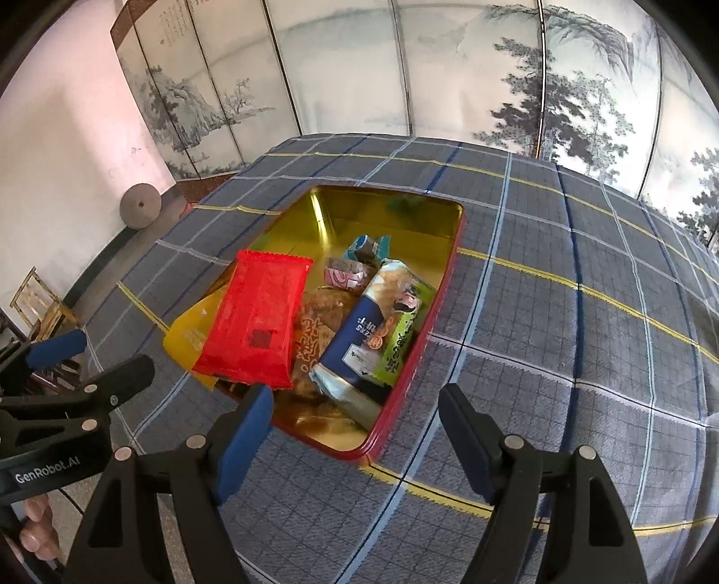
Judging by eye, the blue plaid tablecloth at <562, 315> is twenty centimetres from the camera.
Ranking the surface at <537, 154> and the surface at <151, 447> by depth, the farther comes out as the surface at <537, 154>.
Given the surface at <478, 331> and the surface at <264, 117>, the farther one from the lens is the surface at <264, 117>.
Seen from the camera, the surface at <290, 456> lies at a depth of seventeen centimetres.
The real-world distance between the surface at <151, 447> and the blue plaid tablecloth at <562, 315> is approximately thirty-eight centimetres.
The camera's distance to the surface at <561, 307> comes out to twenty centimetres.
Measured from the camera, the surface at <304, 401> is seventeen centimetres away.
In the real scene, the surface at <290, 456> and the surface at <264, 117> are separated by one hundred forty-one centimetres, point to point.
